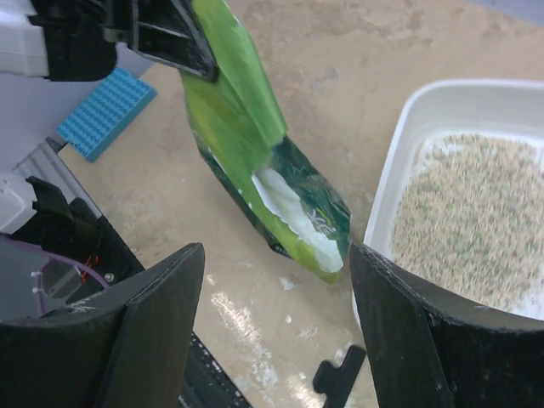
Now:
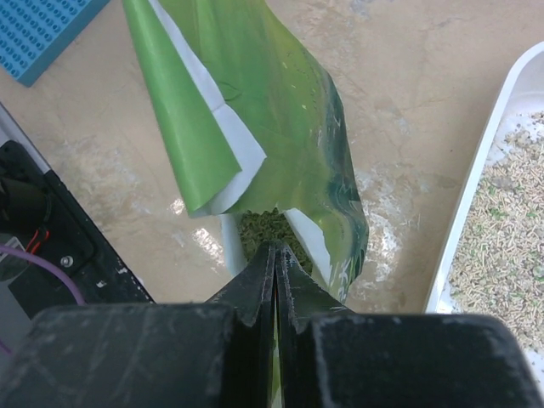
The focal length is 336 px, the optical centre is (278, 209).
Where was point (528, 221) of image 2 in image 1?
[447, 211]
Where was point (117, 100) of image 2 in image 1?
[151, 164]
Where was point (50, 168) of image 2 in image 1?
[102, 214]
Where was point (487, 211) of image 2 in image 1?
[417, 207]
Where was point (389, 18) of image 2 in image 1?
[336, 90]
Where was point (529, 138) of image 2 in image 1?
[443, 154]
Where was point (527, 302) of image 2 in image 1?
[454, 271]
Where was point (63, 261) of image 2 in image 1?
[106, 276]
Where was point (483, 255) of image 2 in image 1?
[417, 240]
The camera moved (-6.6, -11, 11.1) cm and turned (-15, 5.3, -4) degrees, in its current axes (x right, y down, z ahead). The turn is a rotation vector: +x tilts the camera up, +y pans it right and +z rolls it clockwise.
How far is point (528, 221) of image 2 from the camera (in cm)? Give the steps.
In image 1: (447, 211)
Lens distortion: small
Corrected for the turn = (447, 211) rotated by (15, -5.3, 4) degrees = (416, 134)
Disparity in x = 416 - 528 = -112 px
Pixels from centre = 416 - 278 = 138 px
Depth = (focal length * move right - pixels from centre * move ahead) / disparity = (336 * (-6.6) - 138 * 11.1) / (-112) = (-2217.6 - 1531.8) / (-112) = -3749.4 / (-112) = 33.5 cm
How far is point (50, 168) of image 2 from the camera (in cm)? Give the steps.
In image 1: (102, 214)
Lens distortion: small
Corrected for the turn = (102, 214) rotated by (15, -5.3, 4) degrees = (56, 107)
Disparity in y = 107 - 168 = -61 px
Pixels from centre = 107 - 209 = -102 px
Depth = (focal length * move down - pixels from centre * move ahead) / disparity = (336 * (-11) - (-102) * 11.1) / (-61) = (-3696 - (-1132.2)) / (-61) = -2563.8 / (-61) = 42.0 cm
